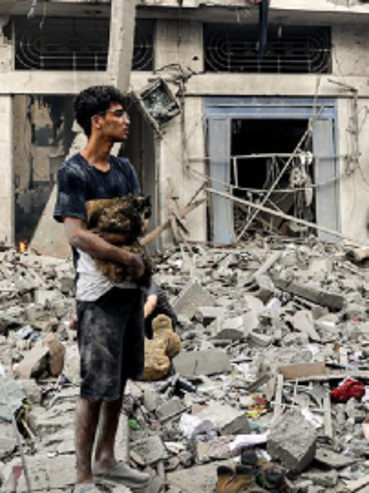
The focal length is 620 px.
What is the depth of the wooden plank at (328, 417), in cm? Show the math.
Edge pixels: (326, 390), (328, 438)
Real size ≈ 34.1 cm
Size in pixels = sqrt((328 - 326)^2 + (438 - 390)^2) = 48 px
Distance = focal length * real size / size in pixels = 620 * 34.1 / 48 = 440.5 cm
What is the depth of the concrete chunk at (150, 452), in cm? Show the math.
Edge pixels: (130, 458), (164, 444)
Real size ≈ 22.7 cm
Size in pixels = sqrt((164 - 130)^2 + (458 - 444)^2) = 37 px
Distance = focal length * real size / size in pixels = 620 * 22.7 / 37 = 380.4 cm
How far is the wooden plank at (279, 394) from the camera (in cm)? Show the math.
Edge pixels: (280, 373), (276, 420)
Real size ≈ 36.0 cm
Size in pixels = sqrt((280 - 276)^2 + (420 - 373)^2) = 47 px
Distance = focal length * real size / size in pixels = 620 * 36.0 / 47 = 474.9 cm
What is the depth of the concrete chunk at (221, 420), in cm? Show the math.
Edge pixels: (198, 408), (249, 431)
Real size ≈ 38.0 cm
Size in pixels = sqrt((249 - 198)^2 + (431 - 408)^2) = 56 px
Distance = focal length * real size / size in pixels = 620 * 38.0 / 56 = 420.7 cm
